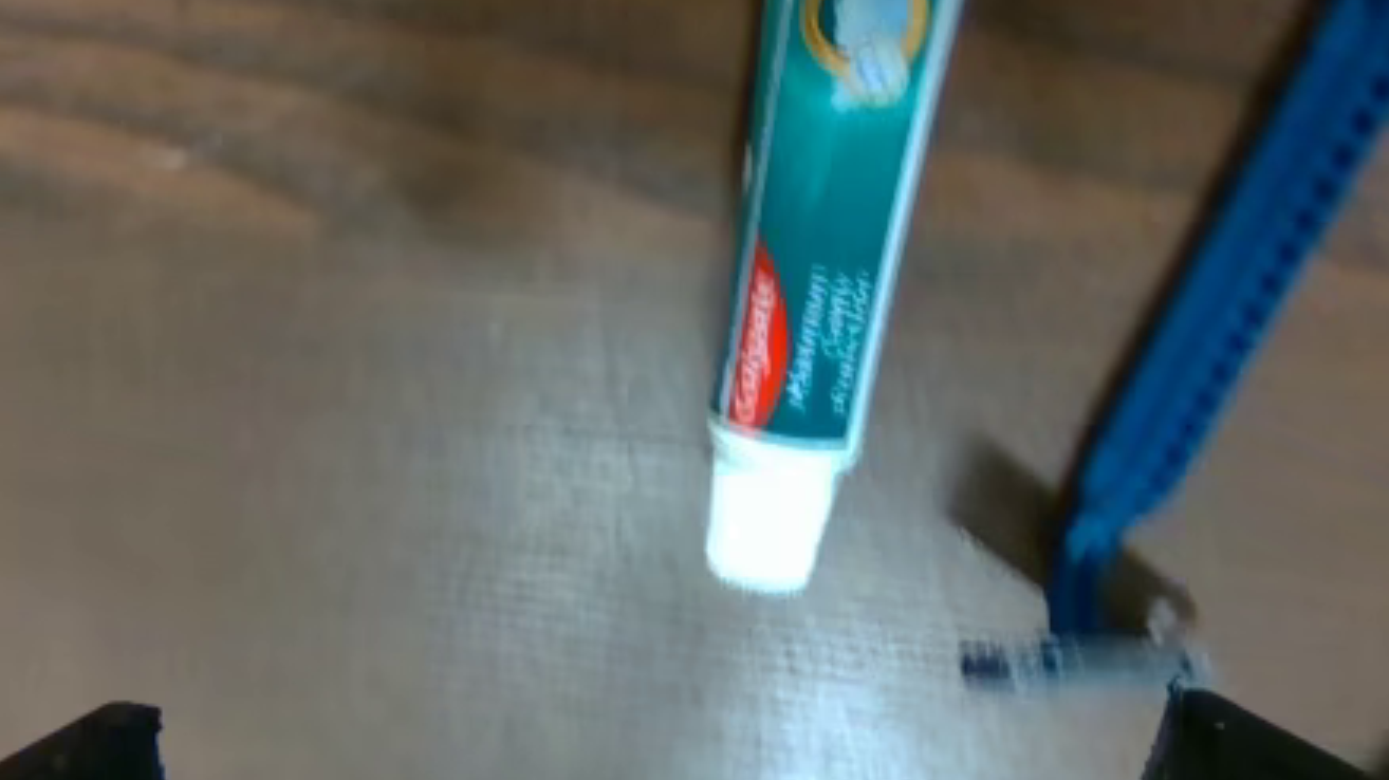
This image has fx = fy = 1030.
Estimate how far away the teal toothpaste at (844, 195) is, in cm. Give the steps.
True size ≈ 2.1 cm
Endpoints: (748, 172), (911, 211)
Apparent size = √((911 - 748)² + (211 - 172)²) = 168 px
Depth = focal length × true size / apparent size = 1030 × 2.1 / 168 = 12.9 cm
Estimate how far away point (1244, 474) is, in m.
0.154
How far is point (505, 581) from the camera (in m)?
0.174
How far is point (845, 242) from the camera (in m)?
0.128
